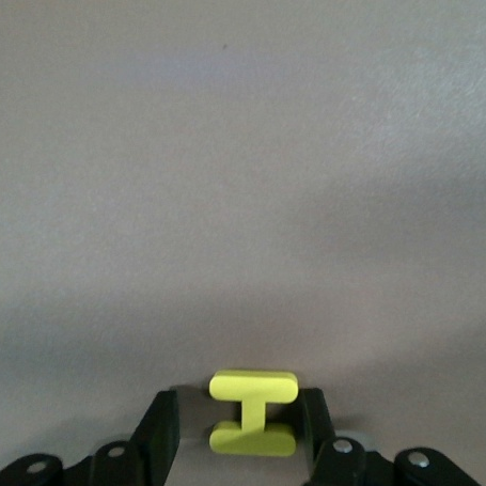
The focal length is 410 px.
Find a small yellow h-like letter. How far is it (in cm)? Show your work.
Pixel: (248, 437)
Endpoints: (251, 454), (254, 370)
Size in pixels = sqrt((254 - 251)**2 + (454 - 370)**2) = 84 px
Physical size ~ 3.0 cm
Distance = focal length * physical size / size in pixels = 410 * 3.0 / 84 = 14.6 cm
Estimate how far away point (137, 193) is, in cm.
15.0
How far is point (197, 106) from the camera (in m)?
0.145
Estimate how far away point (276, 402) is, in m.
0.154
